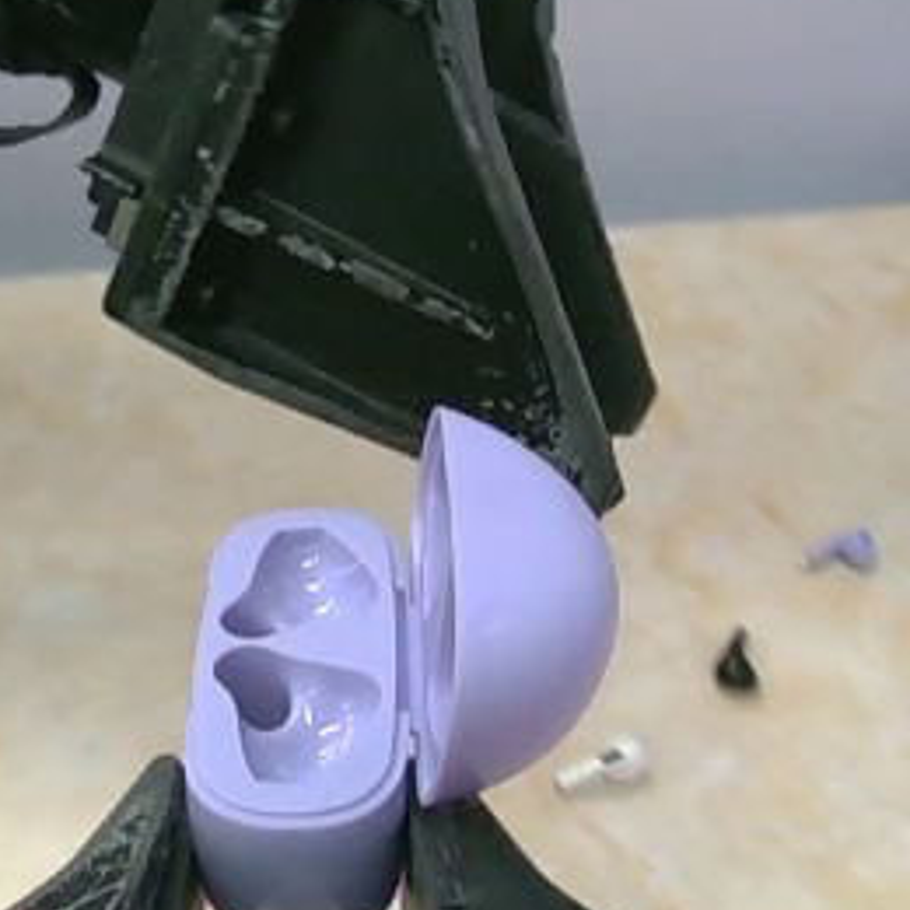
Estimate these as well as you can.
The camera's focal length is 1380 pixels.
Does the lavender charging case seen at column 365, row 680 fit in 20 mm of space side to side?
No.
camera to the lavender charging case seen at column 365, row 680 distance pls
0.132 m.
